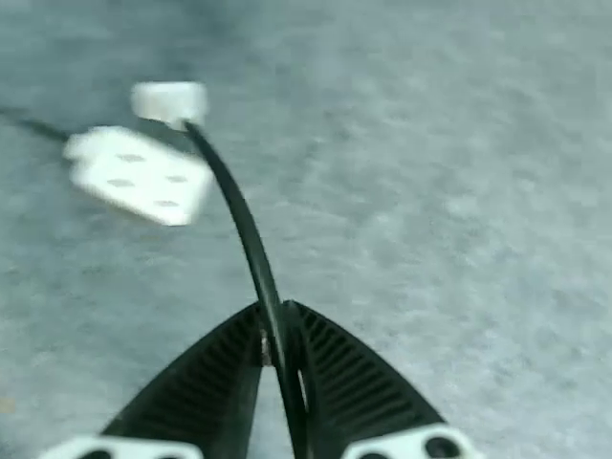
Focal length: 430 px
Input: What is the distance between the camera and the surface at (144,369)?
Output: 22.9 centimeters
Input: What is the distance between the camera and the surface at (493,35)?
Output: 20.2 centimeters
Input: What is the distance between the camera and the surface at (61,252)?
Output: 21.3 centimeters
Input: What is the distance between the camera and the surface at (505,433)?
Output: 24.9 centimeters
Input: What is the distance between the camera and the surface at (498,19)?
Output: 20.0 centimeters
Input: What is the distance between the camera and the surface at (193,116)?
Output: 20.1 centimeters
